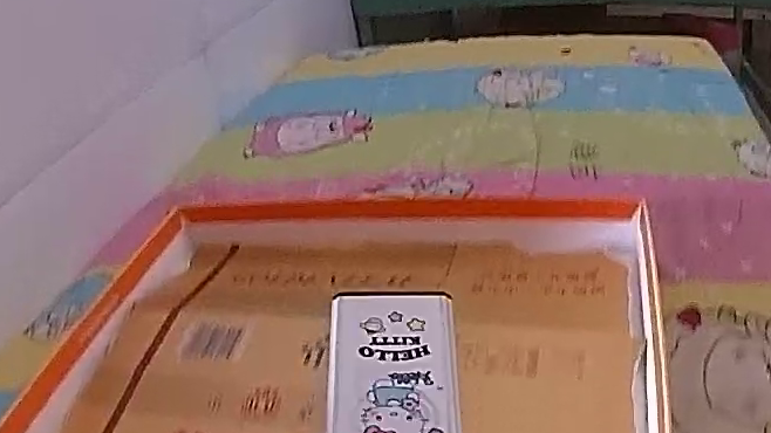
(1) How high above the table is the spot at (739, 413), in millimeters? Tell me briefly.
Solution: It's 0 mm up.
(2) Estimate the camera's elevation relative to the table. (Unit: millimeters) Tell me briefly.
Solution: The camera is at 234 mm.
